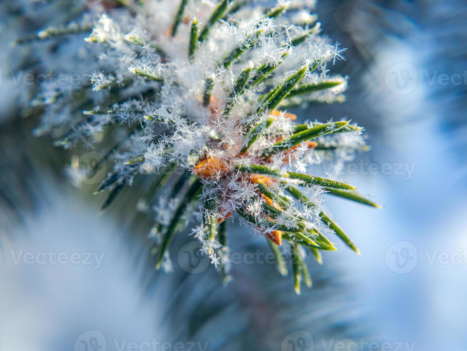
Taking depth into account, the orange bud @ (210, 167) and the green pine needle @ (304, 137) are 15 millimeters apart.
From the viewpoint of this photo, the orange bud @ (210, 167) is 58 millimeters away.
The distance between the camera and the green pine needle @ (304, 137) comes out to 57 millimeters.
